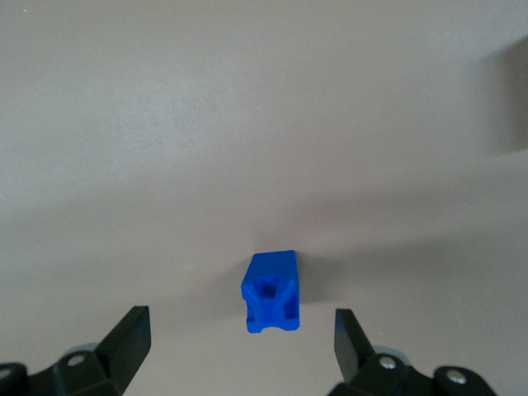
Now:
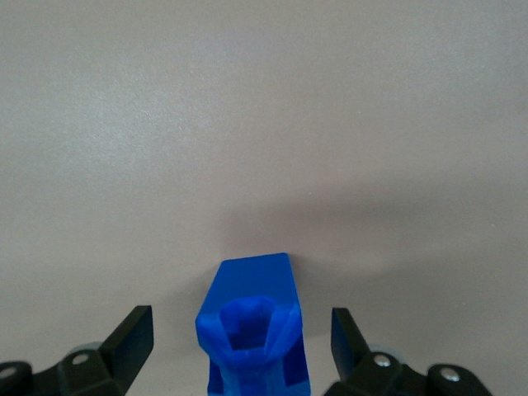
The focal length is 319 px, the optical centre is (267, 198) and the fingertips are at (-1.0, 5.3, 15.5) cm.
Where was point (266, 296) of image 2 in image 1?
[278, 275]
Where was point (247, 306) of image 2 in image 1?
[267, 280]
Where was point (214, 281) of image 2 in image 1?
[250, 266]
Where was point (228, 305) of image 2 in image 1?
[257, 279]
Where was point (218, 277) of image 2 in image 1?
[251, 263]
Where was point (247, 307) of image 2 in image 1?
[267, 280]
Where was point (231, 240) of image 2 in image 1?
[261, 237]
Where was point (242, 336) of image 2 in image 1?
[264, 293]
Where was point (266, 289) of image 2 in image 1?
[278, 271]
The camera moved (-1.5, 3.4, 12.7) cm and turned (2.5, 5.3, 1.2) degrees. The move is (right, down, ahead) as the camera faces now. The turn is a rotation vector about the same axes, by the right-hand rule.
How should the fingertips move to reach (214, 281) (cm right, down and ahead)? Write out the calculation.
In image 1: (250, 266)
Lens distortion: small
Without the rotation = (250, 266) rotated by (-2.5, -5.3, -1.2) degrees = (221, 282)
Shift in x = 221 - 214 = 7 px, too small to triangulate
Estimated depth ≈ 17.5 cm
Right of the camera = (x - centre x) · depth / focal length = (214 - 267) · 17.5 / 319 = -2.9 cm
Down from the camera = (y - centre y) · depth / focal length = (281 - 198) · 17.5 / 319 = 4.6 cm
From the fingertips = (right, down, depth) - fingertips = (-2.9, 4.6, 17.5) - (-1.0, 5.3, 15.5) = (-1.9, -0.7, 2.0) cm
Between the fingers? no
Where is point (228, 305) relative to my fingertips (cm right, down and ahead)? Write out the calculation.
In image 1: (257, 279)
Lens distortion: small
Without the rotation = (257, 279) rotated by (-2.5, -5.3, -1.2) degrees = (229, 295)
Shift in y = 295 - 305 = -10 px
Pixels from centre = 295 - 198 = 97 px
Depth = (focal length · move down - pixels from centre · move ahead) / shift = (319 · 3.4 - 97 · 12.7) / (-10) = (1084.6 - 1231.9) / (-10) = -147.3 / (-10) = 14.7 cm
Right of the camera = (x - centre x) · depth / focal length = (228 - 267) · 14.7 / 319 = -1.8 cm
Down from the camera = (y - centre y) · depth / focal length = (305 - 198) · 14.7 / 319 = 4.9 cm
From the fingertips = (right, down, depth) - fingertips = (-1.8, 4.9, 14.7) - (-1.0, 5.3, 15.5) = (-0.8, -0.4, -0.8) cm
Between the fingers? yes
